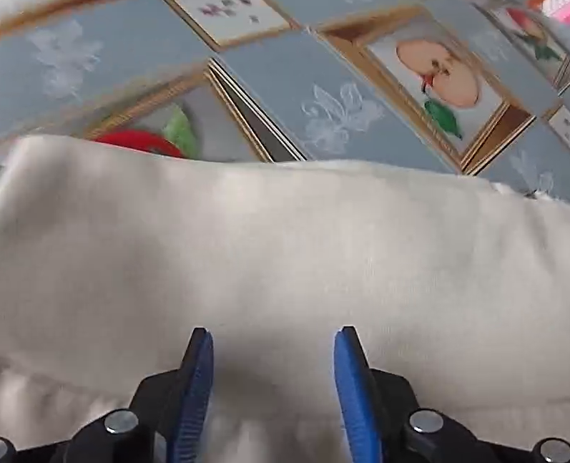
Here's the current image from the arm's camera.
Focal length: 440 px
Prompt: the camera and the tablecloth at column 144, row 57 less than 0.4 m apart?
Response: Yes.

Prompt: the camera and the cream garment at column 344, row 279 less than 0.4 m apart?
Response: Yes.

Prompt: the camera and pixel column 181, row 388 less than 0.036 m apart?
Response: No.

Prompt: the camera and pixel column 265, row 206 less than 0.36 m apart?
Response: Yes.

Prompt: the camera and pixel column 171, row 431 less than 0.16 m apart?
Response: Yes.

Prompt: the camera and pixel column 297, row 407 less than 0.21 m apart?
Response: Yes.

